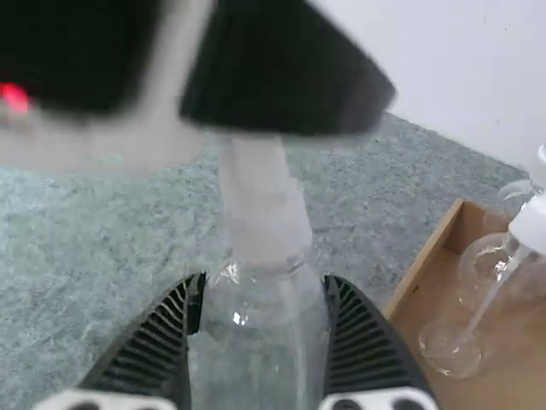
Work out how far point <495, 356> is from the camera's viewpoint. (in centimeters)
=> 23.7 centimeters
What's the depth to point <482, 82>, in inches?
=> 14.7 inches
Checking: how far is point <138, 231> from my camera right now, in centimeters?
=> 28.9 centimeters
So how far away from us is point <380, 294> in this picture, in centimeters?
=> 26.4 centimeters
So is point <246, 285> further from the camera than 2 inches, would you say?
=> yes
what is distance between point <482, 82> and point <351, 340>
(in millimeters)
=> 364 millimeters
